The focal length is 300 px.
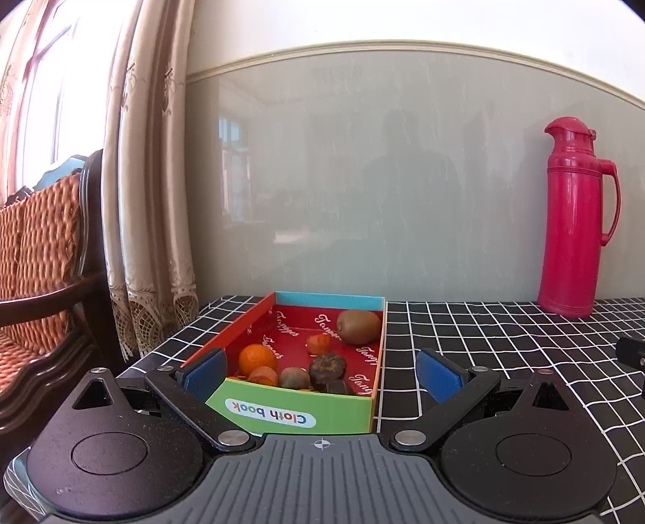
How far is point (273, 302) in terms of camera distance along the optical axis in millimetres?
452

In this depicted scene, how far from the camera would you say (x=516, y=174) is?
507mm

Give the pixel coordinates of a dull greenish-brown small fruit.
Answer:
(294, 377)

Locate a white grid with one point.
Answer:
(503, 342)

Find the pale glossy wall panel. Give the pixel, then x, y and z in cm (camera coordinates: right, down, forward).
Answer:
(383, 181), at (12.2, -19.4, 57.3)

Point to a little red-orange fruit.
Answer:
(318, 342)

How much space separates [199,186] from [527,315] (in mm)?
755

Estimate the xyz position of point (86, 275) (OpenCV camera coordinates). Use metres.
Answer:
(-0.569, -0.007, 0.565)

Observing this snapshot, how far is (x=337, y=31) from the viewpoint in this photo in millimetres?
503

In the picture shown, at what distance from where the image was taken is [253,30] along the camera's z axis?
531 mm

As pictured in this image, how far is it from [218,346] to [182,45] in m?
0.68

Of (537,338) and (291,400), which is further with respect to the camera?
(537,338)

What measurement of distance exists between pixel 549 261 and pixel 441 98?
39.4 centimetres

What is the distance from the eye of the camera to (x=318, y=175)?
0.60 meters

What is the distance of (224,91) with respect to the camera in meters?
0.58

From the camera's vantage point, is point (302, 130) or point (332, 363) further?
point (302, 130)

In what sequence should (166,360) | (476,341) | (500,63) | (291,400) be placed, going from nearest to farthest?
(291,400), (166,360), (476,341), (500,63)

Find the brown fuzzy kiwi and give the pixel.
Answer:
(357,325)

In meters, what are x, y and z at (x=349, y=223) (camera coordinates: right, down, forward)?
(0.055, -0.113, 0.607)

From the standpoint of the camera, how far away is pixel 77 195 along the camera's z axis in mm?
565

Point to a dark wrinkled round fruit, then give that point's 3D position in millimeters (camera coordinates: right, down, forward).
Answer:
[327,365], at (6, 91, 306)

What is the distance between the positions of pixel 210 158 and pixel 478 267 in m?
0.65

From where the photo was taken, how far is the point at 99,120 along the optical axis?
74.7cm
